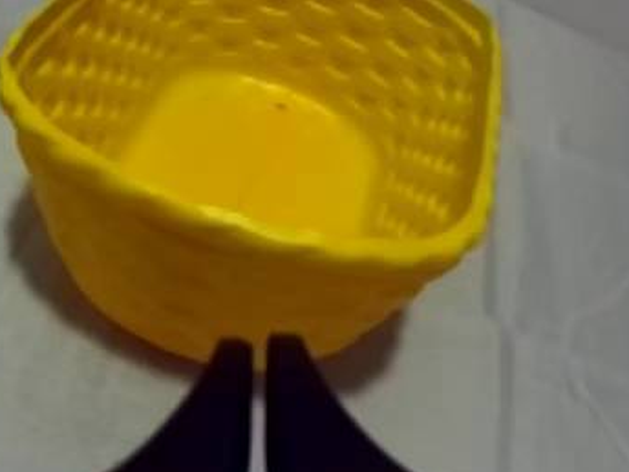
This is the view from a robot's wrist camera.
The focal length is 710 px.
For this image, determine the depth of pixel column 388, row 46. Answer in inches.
About 14.9 in.
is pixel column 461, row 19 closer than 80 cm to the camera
yes
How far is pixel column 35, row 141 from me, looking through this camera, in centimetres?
20.8 cm from the camera.
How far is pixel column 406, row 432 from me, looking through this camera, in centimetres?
I'd say 29.9 cm.
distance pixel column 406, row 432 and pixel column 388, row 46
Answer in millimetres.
Somewhere around 204 mm.
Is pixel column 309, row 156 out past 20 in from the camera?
no
